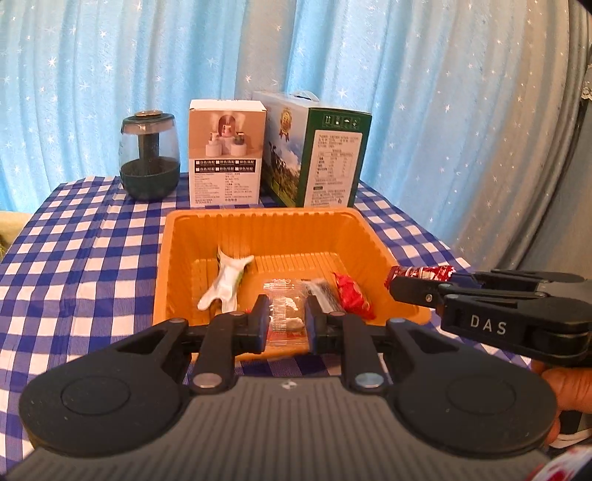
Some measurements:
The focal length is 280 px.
The distance from the camera to the orange tray at pixel <258, 221> is 0.37 meters.
The distance from the camera to the dark jar at pixel <149, 155> is 0.47 meters.
The distance from the camera to the white packet at pixel <225, 285> is 0.31 meters.
The distance from the camera to the spot at pixel <339, 86> is 0.65 meters.
The distance from the camera to the green box at pixel <318, 151> is 0.43 meters.
